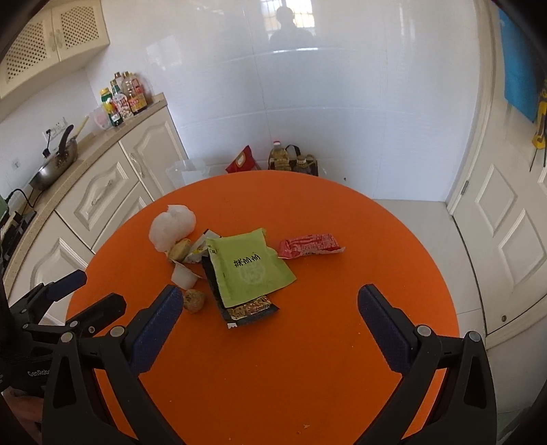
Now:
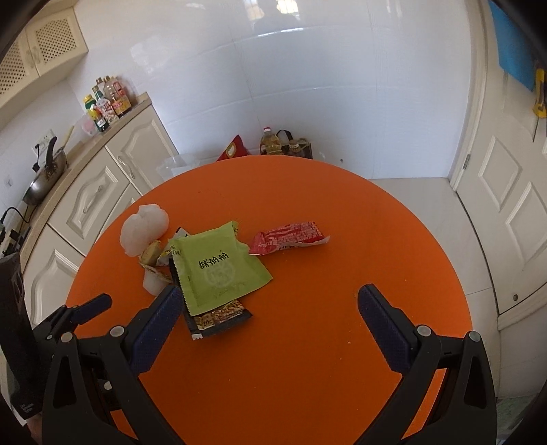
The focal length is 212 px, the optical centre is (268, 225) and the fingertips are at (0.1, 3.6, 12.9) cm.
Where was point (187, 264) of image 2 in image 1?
[223, 262]
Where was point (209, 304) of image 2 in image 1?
[242, 298]
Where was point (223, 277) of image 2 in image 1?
[255, 275]
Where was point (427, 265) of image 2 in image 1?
[422, 275]
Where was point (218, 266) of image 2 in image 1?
[250, 266]
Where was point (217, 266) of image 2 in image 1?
[250, 266]
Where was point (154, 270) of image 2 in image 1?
[184, 266]
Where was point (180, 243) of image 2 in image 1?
[216, 243]
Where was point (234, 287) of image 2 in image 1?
[264, 284]
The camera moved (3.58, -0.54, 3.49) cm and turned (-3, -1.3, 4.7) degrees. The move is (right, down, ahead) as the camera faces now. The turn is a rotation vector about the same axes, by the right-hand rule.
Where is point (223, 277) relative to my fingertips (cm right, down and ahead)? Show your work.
Match in image 1: (255, 275)
Lens distortion: small
Without the rotation = (255, 275) rotated by (3, 1.3, -4.7) degrees = (264, 264)
Parallax in x = 264 − 223 = 41 px
Pixels from centre = 264 − 268 = -4 px
Depth = (focal length × move right − pixels from centre × move ahead) / parallax = (212 × 3.58 − (-4) × 3.49) / 41 = (758.96 − (-13.96)) / 41 = 772.92 / 41 = 18.9 cm
Right of the camera ≈ -4.1 cm
Down from the camera ≈ 4.8 cm
Offset = (right, down, depth) − fingertips = (-4.1, 4.8, 18.9) − (0.1, 3.6, 12.9) = (-4.2, 1.2, 6.0) cm
Would the fingertips close on that exact spot? no
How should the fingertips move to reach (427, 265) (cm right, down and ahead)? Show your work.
Match in image 1: (422, 275)
Lens distortion: too large to triangulate
Depth by eye ≈ 15.7 cm
Right of the camera ≈ 15.3 cm
Down from the camera ≈ 3.8 cm
Offset = (right, down, depth) − fingertips = (15.3, 3.8, 15.7) − (0.1, 3.6, 12.9) = (15.2, 0.2, 2.8) cm
Would the fingertips close on that exact spot? no
